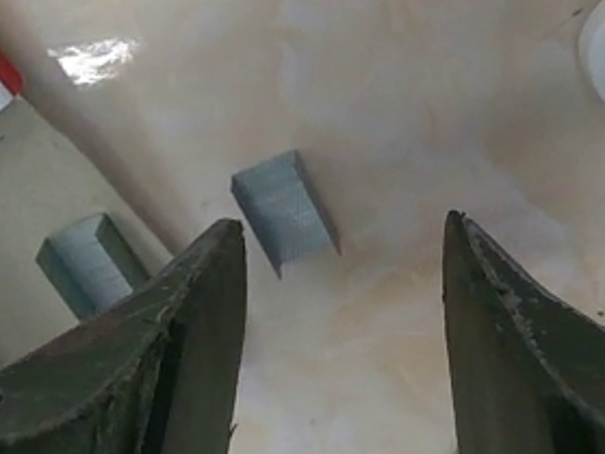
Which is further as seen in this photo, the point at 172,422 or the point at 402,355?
the point at 402,355

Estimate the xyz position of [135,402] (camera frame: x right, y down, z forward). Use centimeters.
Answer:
(-1.5, 1.5, 7.9)

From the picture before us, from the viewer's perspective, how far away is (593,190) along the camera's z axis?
0.528 ft

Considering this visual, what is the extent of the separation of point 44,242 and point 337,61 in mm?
63

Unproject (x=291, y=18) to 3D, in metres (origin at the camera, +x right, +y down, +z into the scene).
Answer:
(-0.002, -0.035, 0.143)

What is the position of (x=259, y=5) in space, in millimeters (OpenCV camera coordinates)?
(-7, -37, 141)

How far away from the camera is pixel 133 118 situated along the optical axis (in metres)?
0.151

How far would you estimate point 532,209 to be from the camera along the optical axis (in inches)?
6.41

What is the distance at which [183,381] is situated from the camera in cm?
9.3

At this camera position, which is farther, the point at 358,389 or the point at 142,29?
the point at 358,389

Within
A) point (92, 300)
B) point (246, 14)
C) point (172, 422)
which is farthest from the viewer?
point (92, 300)

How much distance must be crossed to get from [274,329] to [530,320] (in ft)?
0.273

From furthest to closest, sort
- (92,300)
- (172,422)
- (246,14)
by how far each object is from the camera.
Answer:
(92,300)
(246,14)
(172,422)

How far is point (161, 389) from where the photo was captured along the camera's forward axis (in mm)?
86

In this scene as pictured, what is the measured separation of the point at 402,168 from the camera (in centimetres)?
15.8

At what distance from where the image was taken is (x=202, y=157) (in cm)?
15.5

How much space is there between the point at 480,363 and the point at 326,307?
2.74 inches

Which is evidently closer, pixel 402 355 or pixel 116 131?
pixel 116 131

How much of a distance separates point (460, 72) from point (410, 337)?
58 mm

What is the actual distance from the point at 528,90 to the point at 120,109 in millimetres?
73

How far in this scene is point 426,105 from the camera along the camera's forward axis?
0.496ft

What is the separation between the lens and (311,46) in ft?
0.476

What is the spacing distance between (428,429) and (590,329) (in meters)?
0.098
